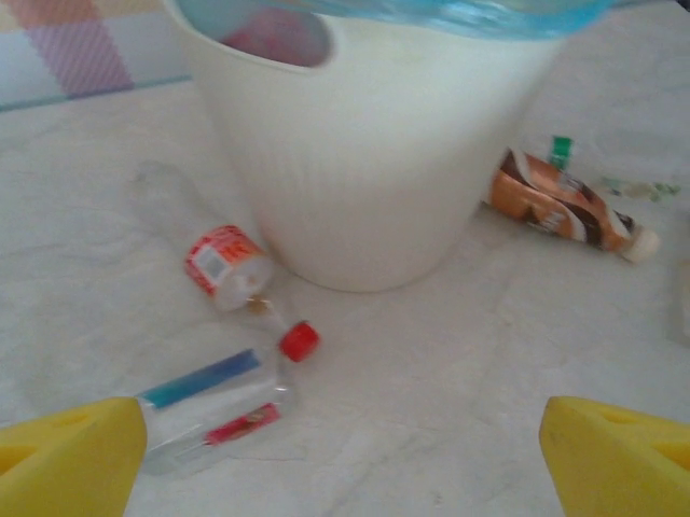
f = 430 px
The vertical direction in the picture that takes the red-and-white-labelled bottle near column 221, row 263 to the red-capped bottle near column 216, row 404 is down.
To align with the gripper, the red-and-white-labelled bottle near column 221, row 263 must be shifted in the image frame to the right.
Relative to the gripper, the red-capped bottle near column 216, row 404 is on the left.
